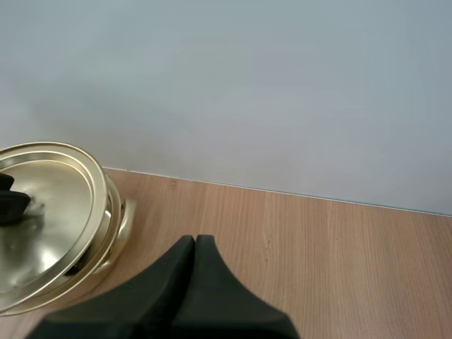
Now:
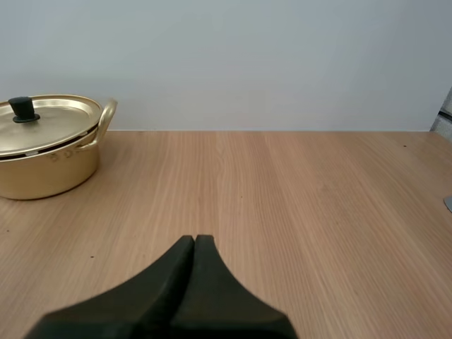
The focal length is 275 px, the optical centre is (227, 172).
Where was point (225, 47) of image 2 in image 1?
[294, 116]
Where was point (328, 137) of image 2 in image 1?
[417, 227]
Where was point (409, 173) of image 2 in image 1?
out of view
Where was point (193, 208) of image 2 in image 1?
out of view
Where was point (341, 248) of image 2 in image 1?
out of view
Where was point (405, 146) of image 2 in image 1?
out of view
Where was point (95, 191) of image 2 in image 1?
hidden
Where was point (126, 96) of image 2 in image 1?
[155, 147]
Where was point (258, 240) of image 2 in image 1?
out of view
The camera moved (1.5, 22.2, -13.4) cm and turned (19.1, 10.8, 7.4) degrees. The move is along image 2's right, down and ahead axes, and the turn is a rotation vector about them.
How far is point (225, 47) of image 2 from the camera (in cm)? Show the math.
Same point in image 1: (294, 116)
Lens distortion: small
With the camera's turn undone = (294, 116) rotated by (-19.1, -10.8, -7.4) degrees = (238, 204)
Shift in y = 204 − 47 = 157 px
Pixels from centre = 204 − 172 = 32 px
Depth = (focal length × move down − pixels from centre × move ahead) ÷ shift = (275 × 22.2 − 32 × (-13.4)) ÷ 157 = (6105 − (-428.8)) ÷ 157 = 6533.8 ÷ 157 = 41.6 cm
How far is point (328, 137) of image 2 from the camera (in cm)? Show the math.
Same point in image 1: (417, 227)
Lens distortion: small
With the camera's turn undone = (417, 227) rotated by (-19.1, -10.8, -7.4) degrees = (375, 297)
Shift in y = 297 − 137 = 160 px
Pixels from centre = 297 − 172 = 125 px
Depth = (focal length × move down − pixels from centre × move ahead) ÷ shift = (275 × 22.2 − 125 × (-13.4)) ÷ 160 = (6105 − (-1675)) ÷ 160 = 7780 ÷ 160 = 48.6 cm
